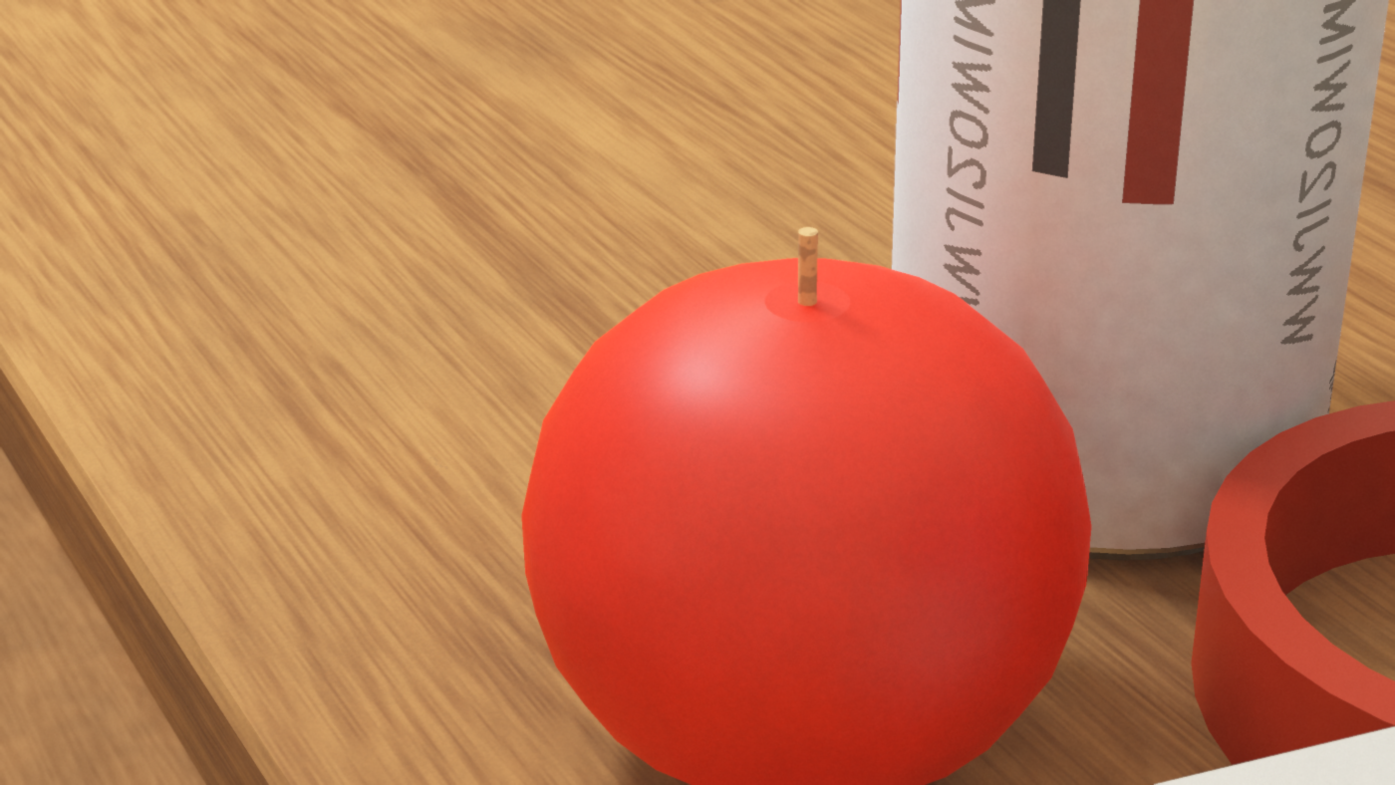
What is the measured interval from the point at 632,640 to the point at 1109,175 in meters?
0.103

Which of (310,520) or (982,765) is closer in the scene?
(982,765)

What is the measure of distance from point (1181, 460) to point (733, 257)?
0.132 meters

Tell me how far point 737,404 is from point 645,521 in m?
0.019

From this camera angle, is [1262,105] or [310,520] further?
[310,520]

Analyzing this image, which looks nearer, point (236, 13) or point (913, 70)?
point (913, 70)

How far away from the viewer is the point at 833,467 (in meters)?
0.289

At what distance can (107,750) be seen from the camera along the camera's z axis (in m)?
1.604

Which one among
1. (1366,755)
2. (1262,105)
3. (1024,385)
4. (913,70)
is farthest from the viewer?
(913,70)

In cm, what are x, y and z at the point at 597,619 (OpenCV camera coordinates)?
(-1.3, 2.9, 30.0)

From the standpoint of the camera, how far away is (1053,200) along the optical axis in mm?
347

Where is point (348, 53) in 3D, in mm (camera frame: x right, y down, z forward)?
(-84, -82, 566)

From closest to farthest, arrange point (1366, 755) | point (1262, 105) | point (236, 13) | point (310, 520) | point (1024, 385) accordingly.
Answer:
1. point (1366, 755)
2. point (1024, 385)
3. point (1262, 105)
4. point (310, 520)
5. point (236, 13)

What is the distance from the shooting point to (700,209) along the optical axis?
1.611 ft

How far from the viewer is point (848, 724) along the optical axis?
0.294m

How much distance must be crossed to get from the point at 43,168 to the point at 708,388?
26.4cm

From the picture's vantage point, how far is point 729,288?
1.028ft

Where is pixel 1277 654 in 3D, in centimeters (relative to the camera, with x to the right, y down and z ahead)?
(7.9, 3.6, 31.9)

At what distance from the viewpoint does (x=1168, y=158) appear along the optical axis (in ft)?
1.112

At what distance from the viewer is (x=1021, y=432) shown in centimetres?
30.1

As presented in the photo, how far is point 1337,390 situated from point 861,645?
6.64 inches

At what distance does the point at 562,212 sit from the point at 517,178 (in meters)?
0.020

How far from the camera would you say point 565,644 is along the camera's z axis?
309mm
